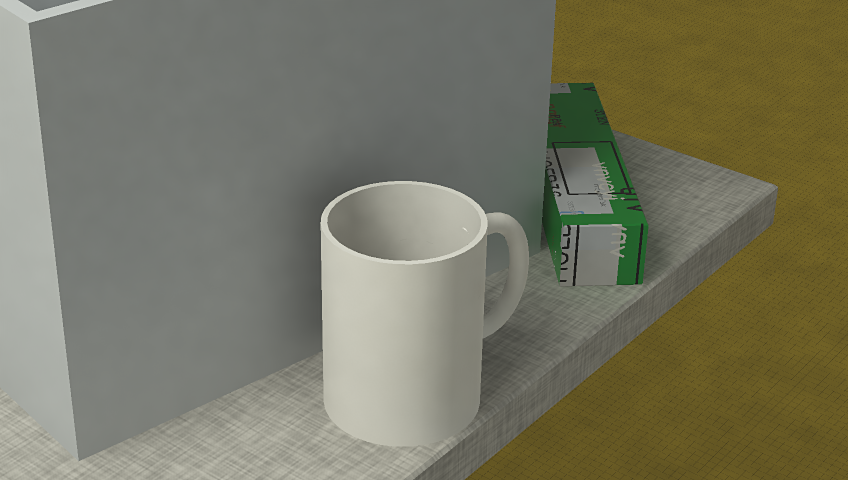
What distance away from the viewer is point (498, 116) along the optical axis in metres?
0.854

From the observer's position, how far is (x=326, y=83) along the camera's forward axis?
2.501 feet

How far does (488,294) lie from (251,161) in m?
0.189

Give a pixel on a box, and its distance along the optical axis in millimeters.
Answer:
(589, 195), 903 millimeters

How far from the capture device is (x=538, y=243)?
3.021ft

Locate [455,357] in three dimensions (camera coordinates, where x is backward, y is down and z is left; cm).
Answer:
(-75.3, 5.5, -1.5)

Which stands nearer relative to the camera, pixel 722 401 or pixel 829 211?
pixel 722 401

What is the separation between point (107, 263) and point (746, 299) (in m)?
1.552

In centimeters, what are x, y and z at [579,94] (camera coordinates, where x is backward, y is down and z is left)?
(-101.6, -9.1, -9.8)

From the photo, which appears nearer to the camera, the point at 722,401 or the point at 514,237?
the point at 514,237

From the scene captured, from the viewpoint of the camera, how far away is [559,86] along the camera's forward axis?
1026 millimetres

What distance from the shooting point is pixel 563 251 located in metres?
0.882

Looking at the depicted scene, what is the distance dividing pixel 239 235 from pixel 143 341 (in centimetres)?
6.7

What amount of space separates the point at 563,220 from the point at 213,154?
22.6 cm

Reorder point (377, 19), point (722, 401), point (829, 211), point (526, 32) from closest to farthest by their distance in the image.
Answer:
point (377, 19)
point (526, 32)
point (722, 401)
point (829, 211)

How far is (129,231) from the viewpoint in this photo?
2.360 ft

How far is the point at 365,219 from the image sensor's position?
0.784 m

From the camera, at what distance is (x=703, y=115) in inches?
103.88
